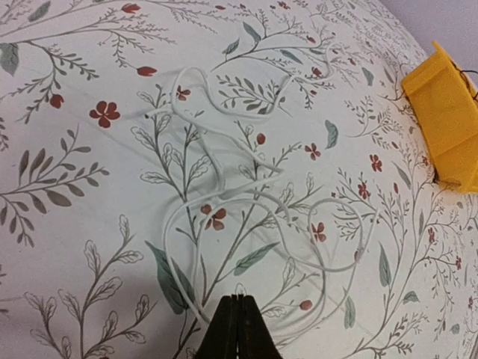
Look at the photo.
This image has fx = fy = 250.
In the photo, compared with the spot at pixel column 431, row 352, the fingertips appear higher.
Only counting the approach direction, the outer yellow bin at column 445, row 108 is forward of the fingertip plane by 17cm.
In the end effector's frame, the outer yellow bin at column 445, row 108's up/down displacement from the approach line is 6cm up.
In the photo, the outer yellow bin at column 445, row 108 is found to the right of the gripper.
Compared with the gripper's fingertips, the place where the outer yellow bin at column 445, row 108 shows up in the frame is higher.
